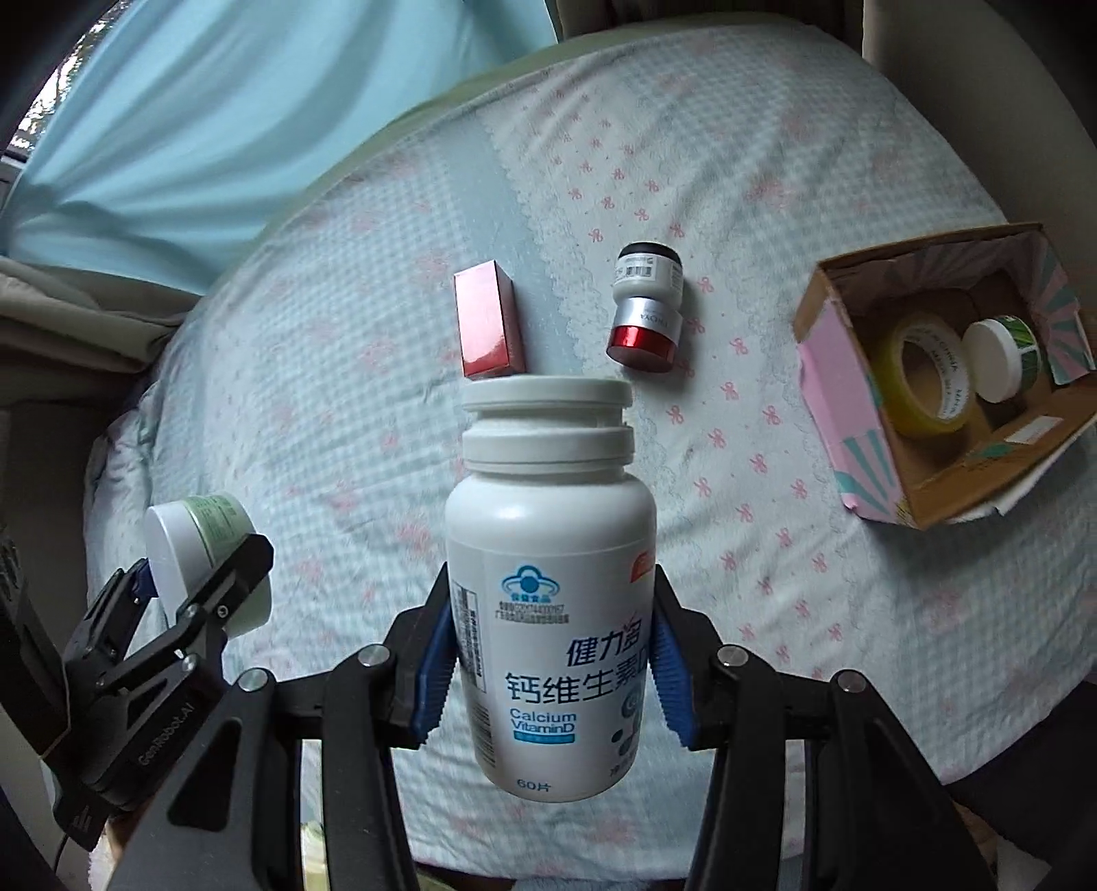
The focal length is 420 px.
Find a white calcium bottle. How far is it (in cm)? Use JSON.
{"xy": [550, 530], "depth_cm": 7.7}
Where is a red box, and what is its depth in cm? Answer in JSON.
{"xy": [485, 292], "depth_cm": 33.4}
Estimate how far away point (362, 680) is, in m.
0.067
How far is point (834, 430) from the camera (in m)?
0.253
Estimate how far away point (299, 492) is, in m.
0.435
